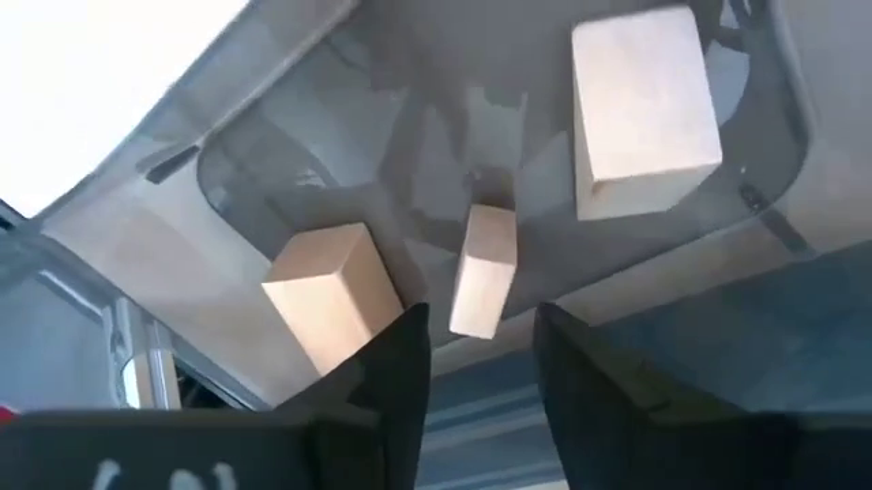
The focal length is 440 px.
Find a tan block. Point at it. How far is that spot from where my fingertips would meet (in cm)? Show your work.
Where the fingertips would meet: at (485, 323), depth ≈ 10.9 cm
Tan block: at (488, 257), depth ≈ 11.8 cm
Ahead = object depth - fingertip depth = 11.8 - 10.9 = 0.9 cm
Right of the fingertips ≈ 0.2 cm
Down from the fingertips ≈ -1.6 cm
Total distance = √(ahead² + right² + down²) = √(0.9² + 0.2² + (-1.6)²) = 1.8 cm
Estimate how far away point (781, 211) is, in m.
0.13
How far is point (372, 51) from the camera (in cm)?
12.0
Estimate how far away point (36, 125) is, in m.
0.15
